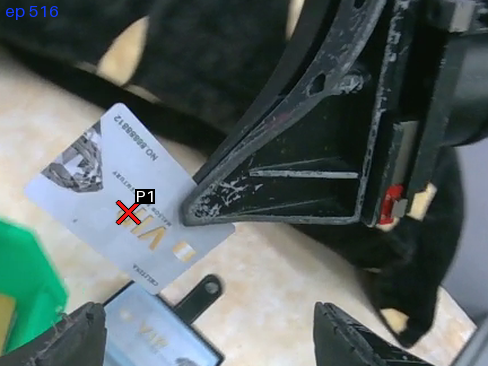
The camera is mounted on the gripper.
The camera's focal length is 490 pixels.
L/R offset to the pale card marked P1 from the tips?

1.4 in left, more or less.

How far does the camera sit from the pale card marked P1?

Maybe 8.3 in.

